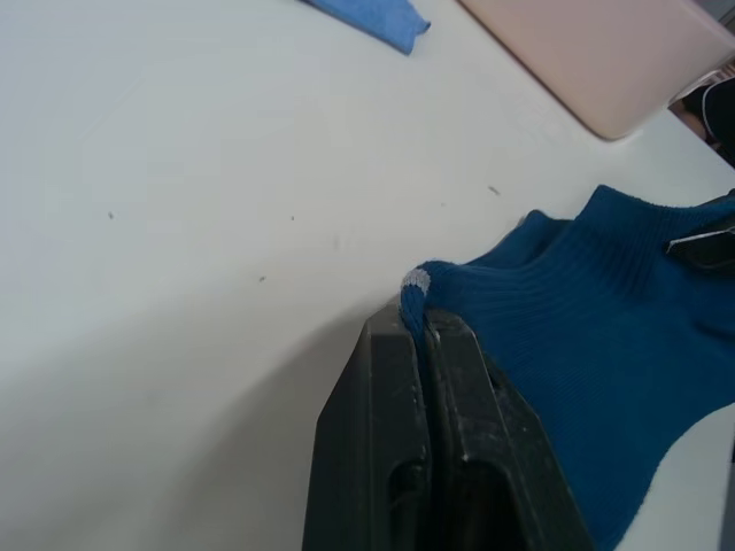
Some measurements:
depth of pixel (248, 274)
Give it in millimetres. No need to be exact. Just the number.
130
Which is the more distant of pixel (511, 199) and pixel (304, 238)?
pixel (511, 199)
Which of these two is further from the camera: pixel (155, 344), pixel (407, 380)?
pixel (155, 344)
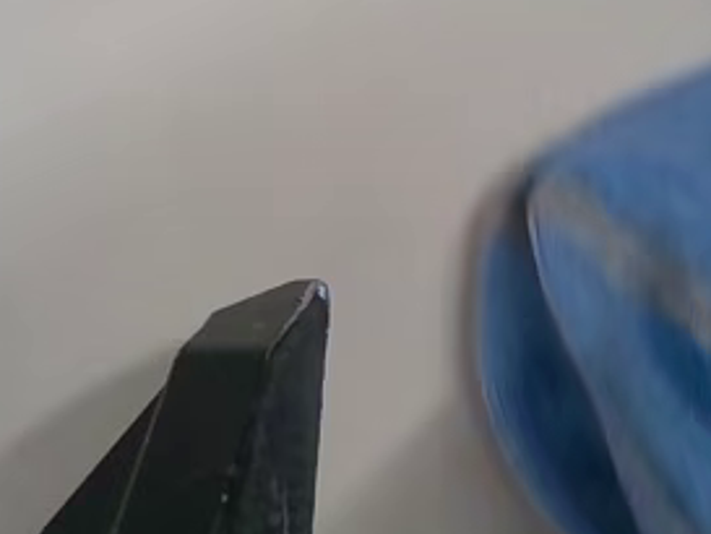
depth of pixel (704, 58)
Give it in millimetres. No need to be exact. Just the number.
171
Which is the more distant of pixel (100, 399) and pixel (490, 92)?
pixel (490, 92)
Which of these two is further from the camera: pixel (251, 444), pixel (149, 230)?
pixel (149, 230)
